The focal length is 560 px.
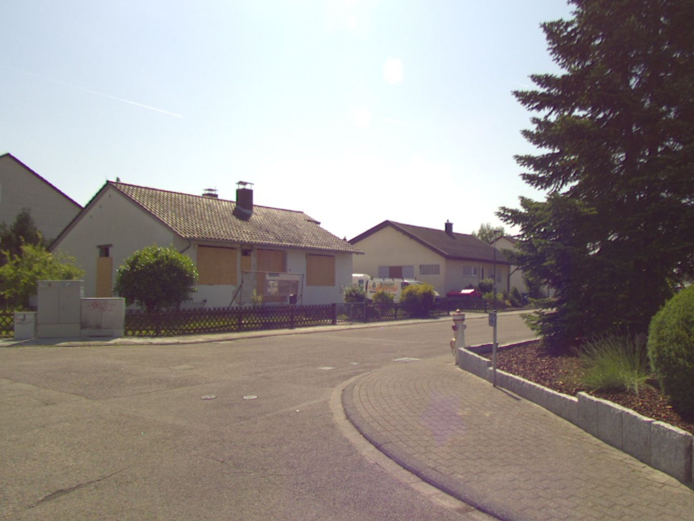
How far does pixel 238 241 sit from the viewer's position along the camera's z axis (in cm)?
2456

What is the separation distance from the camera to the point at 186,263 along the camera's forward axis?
20.7 m

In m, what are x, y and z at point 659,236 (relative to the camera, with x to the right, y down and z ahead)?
(5.41, -0.40, 9.50)

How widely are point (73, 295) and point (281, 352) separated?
23.3 feet

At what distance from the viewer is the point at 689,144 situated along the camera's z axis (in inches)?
413

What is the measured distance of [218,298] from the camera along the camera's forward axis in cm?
2457

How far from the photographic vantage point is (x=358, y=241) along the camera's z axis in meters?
45.5

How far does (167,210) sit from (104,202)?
3366 millimetres

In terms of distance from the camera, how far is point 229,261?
25.1 meters

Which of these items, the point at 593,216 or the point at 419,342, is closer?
the point at 593,216

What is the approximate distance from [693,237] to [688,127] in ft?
6.65

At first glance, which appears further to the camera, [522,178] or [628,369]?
[522,178]

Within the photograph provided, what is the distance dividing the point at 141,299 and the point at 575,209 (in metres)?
15.3

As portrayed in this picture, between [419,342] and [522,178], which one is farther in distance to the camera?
[419,342]

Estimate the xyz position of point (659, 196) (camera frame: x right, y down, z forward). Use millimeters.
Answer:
(5872, -1164, 10300)

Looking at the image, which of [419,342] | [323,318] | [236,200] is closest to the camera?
[419,342]

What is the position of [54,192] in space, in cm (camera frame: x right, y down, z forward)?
(-2091, -473, 4134)

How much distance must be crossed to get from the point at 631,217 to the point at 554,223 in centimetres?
171

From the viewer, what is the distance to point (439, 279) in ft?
134

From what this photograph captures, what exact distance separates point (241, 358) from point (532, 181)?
24.0 ft

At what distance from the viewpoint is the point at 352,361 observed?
11.7 metres

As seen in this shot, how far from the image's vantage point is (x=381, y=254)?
44.3m

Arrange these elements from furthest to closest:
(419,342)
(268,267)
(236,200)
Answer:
(236,200), (268,267), (419,342)
